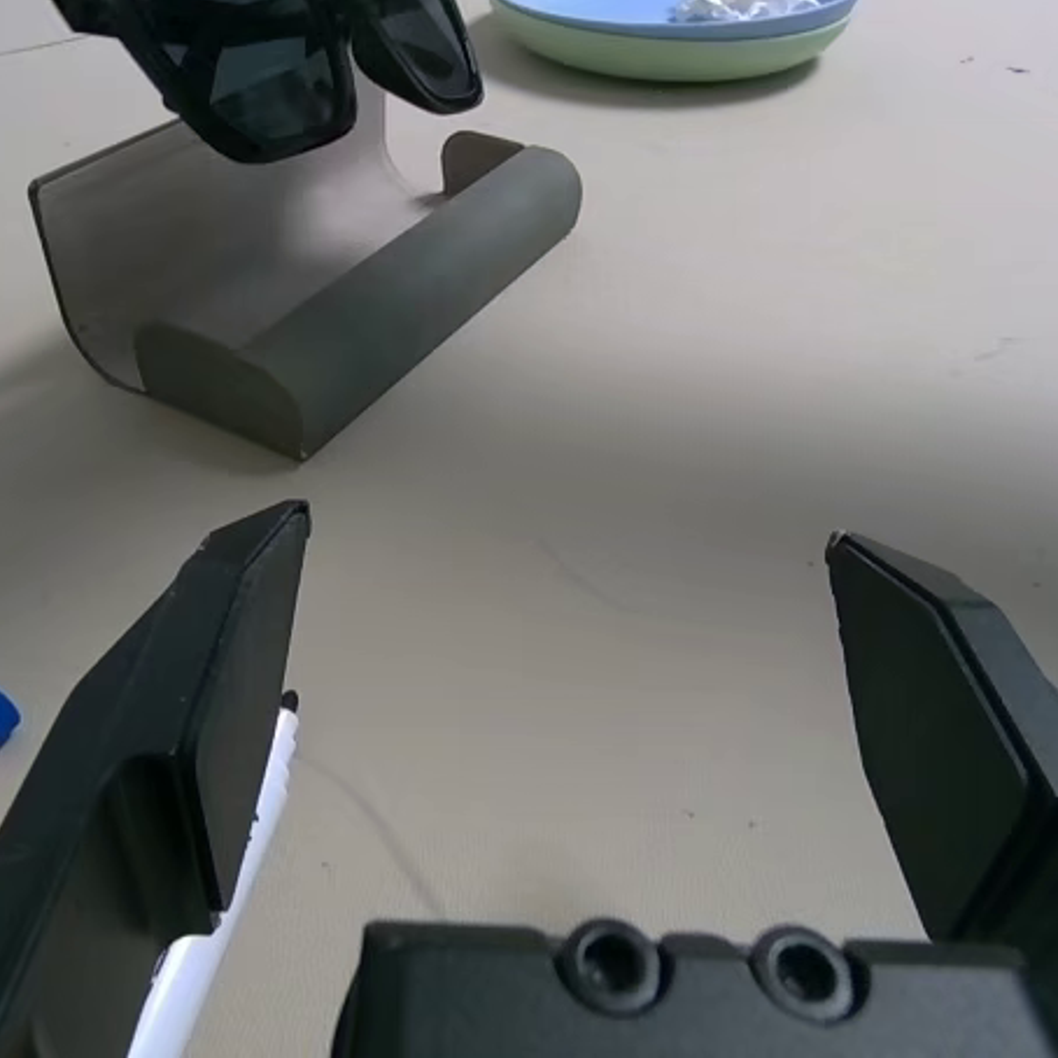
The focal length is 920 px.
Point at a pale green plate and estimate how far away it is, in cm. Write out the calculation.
Position in the image: (674, 57)
Endpoints: (511, 34), (818, 54)
Size in the image = sqrt((818 - 511)^2 + (54 - 34)^2) = 308 px
True size ≈ 15.1 cm
Distance from the camera = focal length * true size / size in the image = 920 * 15.1 / 308 = 45.1 cm
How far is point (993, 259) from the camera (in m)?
0.324
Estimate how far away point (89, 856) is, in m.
0.075
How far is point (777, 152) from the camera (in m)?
0.386
